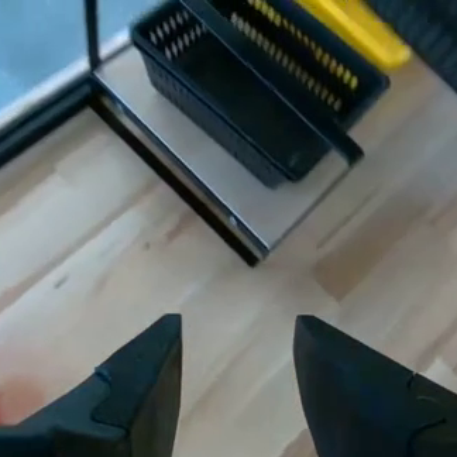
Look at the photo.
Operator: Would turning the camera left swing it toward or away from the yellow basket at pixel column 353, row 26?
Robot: away from
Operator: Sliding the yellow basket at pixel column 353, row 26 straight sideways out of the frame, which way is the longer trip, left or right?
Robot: left
